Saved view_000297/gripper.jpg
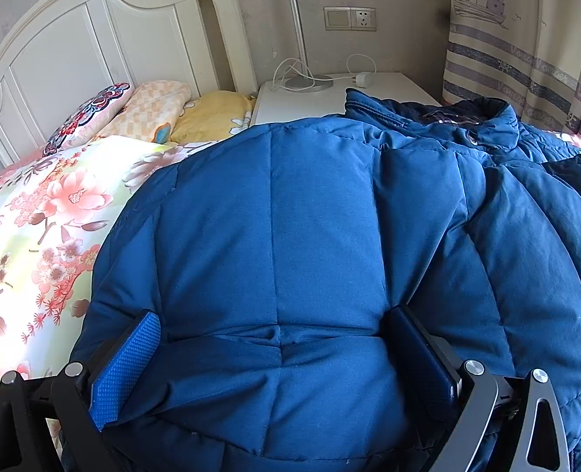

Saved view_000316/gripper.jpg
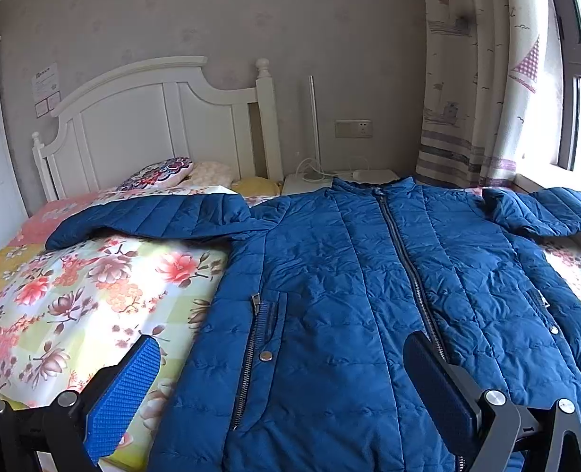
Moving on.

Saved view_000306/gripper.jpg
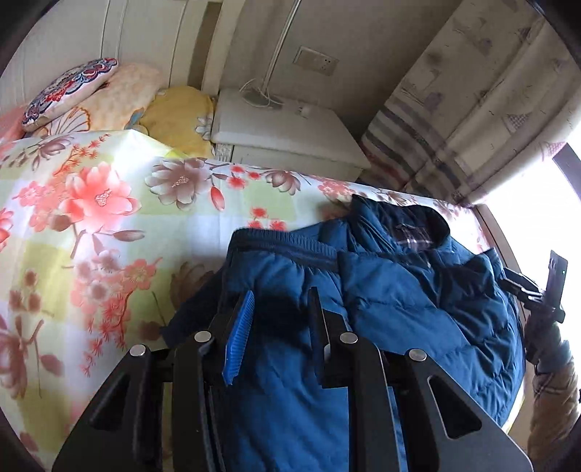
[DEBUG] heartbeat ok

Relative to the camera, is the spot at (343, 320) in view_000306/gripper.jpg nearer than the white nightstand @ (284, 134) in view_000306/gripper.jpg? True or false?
true
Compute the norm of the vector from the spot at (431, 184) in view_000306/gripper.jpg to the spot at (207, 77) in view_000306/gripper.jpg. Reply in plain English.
Close to 89.5 centimetres.
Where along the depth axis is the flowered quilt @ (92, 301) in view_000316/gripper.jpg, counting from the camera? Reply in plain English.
Its depth is about 34.7 centimetres.
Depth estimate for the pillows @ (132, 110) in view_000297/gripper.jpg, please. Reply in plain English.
Roughly 62.0 centimetres from the viewpoint.
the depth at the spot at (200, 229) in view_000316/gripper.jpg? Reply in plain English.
The spot at (200, 229) in view_000316/gripper.jpg sits about 52.1 centimetres away.
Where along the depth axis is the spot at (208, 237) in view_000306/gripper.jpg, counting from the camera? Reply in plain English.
19.9 centimetres, roughly.
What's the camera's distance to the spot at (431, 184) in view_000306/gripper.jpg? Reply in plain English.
Roughly 64.7 centimetres.
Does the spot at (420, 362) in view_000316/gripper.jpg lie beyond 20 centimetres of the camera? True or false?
false
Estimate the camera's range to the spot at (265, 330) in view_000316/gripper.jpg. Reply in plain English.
The depth is 34.8 centimetres.
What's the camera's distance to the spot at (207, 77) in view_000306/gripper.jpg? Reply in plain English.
62.9 centimetres or so.
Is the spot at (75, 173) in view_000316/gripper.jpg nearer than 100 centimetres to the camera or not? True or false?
false
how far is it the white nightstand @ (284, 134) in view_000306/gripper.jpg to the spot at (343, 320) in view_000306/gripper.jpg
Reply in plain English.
Around 64.9 centimetres.
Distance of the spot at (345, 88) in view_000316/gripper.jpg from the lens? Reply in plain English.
121.5 centimetres from the camera.
